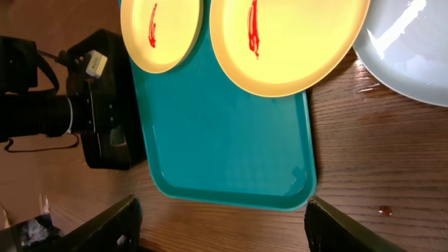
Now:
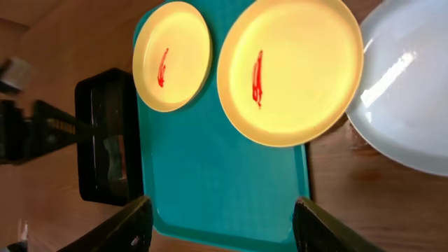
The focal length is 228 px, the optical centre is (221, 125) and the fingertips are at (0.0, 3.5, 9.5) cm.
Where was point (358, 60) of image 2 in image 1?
out of view
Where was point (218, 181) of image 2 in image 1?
[219, 140]
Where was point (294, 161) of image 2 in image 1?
[295, 110]
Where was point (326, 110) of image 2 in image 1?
[329, 52]
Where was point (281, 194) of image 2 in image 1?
[283, 149]
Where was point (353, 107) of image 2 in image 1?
[362, 43]
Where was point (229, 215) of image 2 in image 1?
[232, 174]
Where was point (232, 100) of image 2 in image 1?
[228, 53]
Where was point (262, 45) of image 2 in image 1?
out of view
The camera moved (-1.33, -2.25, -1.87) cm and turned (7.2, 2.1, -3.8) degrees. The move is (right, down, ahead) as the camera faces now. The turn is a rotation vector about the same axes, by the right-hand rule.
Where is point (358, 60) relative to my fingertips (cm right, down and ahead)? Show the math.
In image 1: out of view, so can't triangulate
Estimated depth ~ 23.0 cm
Right of the camera ~ 14.0 cm
Down from the camera ~ -6.6 cm
Offset = (right, down, depth) - fingertips = (14.0, -6.6, 23.0) - (0.0, 3.5, 9.5) = (14.0, -10.1, 13.5) cm
Between the fingers? no
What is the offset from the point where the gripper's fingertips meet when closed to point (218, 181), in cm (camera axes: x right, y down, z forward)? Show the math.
In image 1: (219, 140)
Lens distortion: small
Without the rotation = (219, 140) rotated by (-7.2, -2.1, 3.8) degrees = (209, 169)
Disparity in y = 169 - 181 = -12 px
Pixels from centre = 169 - 125 = 44 px
Depth = (focal length * move down - pixels from centre * move ahead) / disparity = (228 * (-2.25) - 44 * (-1.87)) / (-12) = (-513 - (-82.28)) / (-12) = -430.72 / (-12) = 35.9 cm
Right of the camera = (x - centre x) * depth / focal length = (218 - 221) * 35.9 / 228 = -0.5 cm
Down from the camera = (y - centre y) * depth / focal length = (181 - 125) * 35.9 / 228 = 8.8 cm
Offset = (right, down, depth) - fingertips = (-0.5, 8.8, 35.9) - (0.0, 3.5, 9.5) = (-0.5, 5.3, 26.4) cm
Between the fingers? no
